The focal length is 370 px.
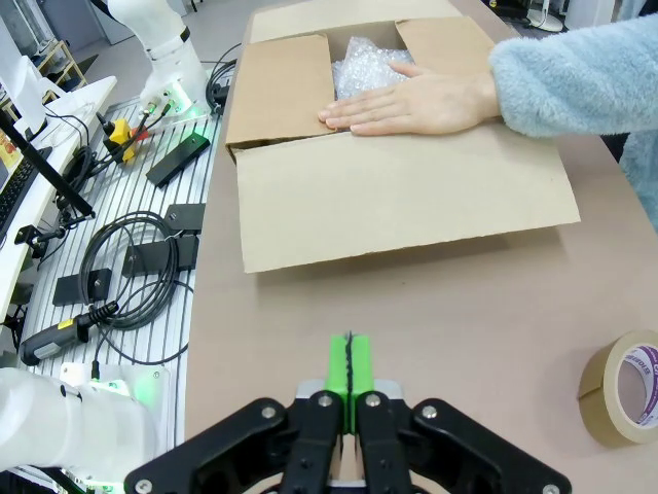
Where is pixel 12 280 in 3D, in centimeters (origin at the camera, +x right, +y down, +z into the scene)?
(-68.1, 5.0, 57.2)

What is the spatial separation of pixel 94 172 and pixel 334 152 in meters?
0.690

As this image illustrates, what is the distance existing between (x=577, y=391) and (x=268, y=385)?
306mm

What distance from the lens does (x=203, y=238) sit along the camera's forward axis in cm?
43.7

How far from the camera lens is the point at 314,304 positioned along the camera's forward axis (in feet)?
1.223

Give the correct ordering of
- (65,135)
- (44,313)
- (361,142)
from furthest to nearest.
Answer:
(65,135) > (44,313) > (361,142)

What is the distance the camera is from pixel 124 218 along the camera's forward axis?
652mm

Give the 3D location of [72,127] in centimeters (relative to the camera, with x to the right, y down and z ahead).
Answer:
(-73.8, -37.2, 81.9)

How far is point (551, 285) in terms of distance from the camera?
34.3 centimetres

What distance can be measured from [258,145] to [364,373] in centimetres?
30.3

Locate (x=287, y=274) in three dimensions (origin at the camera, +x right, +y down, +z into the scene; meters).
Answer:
(-0.046, 0.019, 0.394)

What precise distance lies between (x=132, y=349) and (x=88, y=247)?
244 millimetres

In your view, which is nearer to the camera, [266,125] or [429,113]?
[429,113]

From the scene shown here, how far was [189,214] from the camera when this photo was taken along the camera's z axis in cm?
63.6

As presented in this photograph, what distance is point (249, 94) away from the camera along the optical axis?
40.5 centimetres

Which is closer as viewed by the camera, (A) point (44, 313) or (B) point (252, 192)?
(B) point (252, 192)

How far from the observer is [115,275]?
610 millimetres

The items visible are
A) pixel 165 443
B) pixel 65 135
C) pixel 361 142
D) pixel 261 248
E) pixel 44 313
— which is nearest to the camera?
pixel 261 248

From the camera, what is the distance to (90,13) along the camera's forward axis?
10.482ft

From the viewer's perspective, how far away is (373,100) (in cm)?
35.4

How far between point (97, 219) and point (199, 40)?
275.7cm

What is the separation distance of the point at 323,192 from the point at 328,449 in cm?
25.5

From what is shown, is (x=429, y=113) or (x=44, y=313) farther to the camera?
(x=44, y=313)
